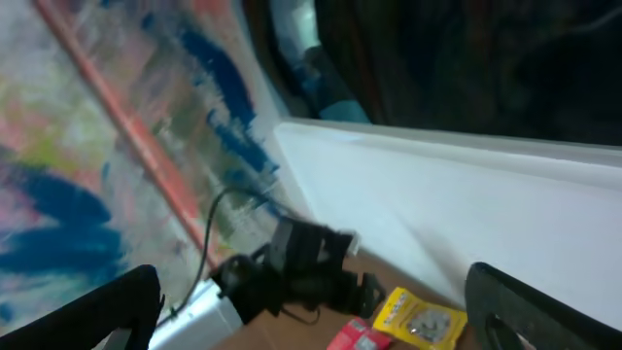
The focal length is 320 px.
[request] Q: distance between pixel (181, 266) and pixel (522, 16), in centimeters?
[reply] That's roughly 119.4 centimeters.
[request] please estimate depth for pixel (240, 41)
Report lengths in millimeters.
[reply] Maybe 1130 millimeters.
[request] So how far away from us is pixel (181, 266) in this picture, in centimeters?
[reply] 115.5 centimeters or so.
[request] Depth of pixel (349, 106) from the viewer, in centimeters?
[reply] The camera is 83.5 centimeters from pixel (349, 106).
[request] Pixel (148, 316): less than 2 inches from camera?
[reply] No
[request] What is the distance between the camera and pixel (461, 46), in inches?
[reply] Pixel (461, 46) sits about 21.5 inches away.
